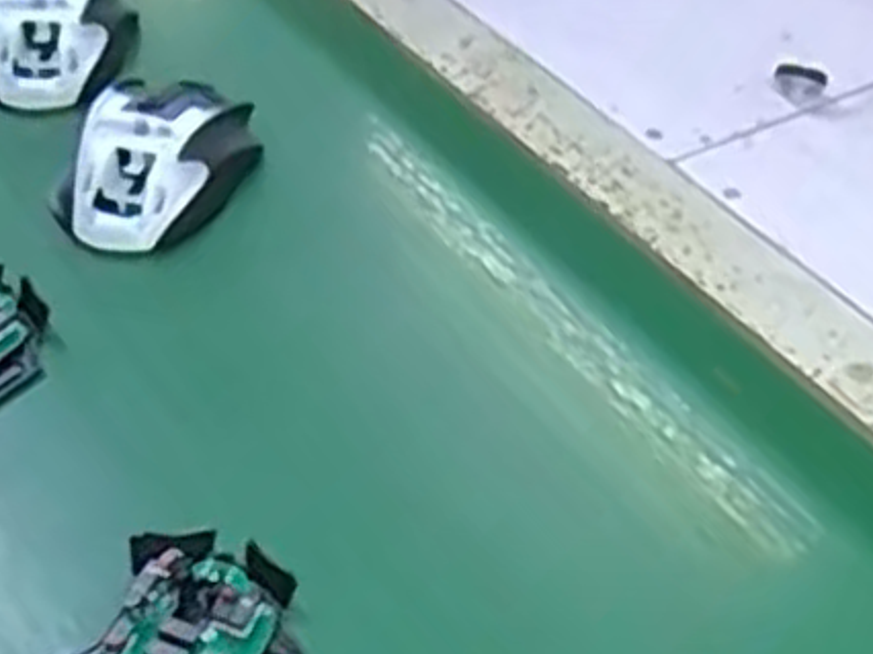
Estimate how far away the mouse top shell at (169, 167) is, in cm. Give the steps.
Endpoints: (74, 160), (261, 160)
Physical span: about 8.5 cm
Span in the image = 261 - 74 = 187 px
Focal length: about 1340 px
Depth = focal length * physical span / span in the image = 1340 * 8.5 / 187 = 60.9 cm
